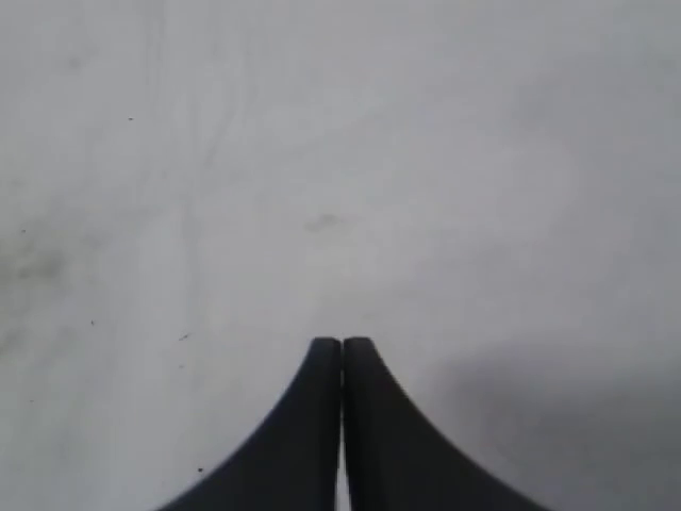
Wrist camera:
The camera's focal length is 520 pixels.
Could you work out the distance between point (x=25, y=340) and point (x=507, y=310)?
[A] 20.6 cm
[B] 11.6 cm
A
Is point (x=231, y=116) less than 60 cm from the camera?
[A] No
[B] Yes
B
Judging from the image, how far is point (x=17, y=25) from point (x=524, y=160)?
[A] 37.7 cm
[B] 73.8 cm
[C] 144.4 cm
A
distance camera point (x=397, y=241)
[A] 192.4 cm
[B] 89.3 cm
[C] 41.4 cm
[D] 19.2 cm
D
If you stretched a string from point (x=231, y=116) straight to point (x=18, y=280), how long would it be?
[A] 7.0 cm
[B] 3.8 cm
[C] 13.0 cm
C
is point (x=507, y=310) behind point (x=18, y=280) depth-wise
[A] No
[B] Yes
A
Is it the case that point (x=17, y=25) lies farther from the camera than point (x=524, y=160)?
[A] Yes
[B] No
A
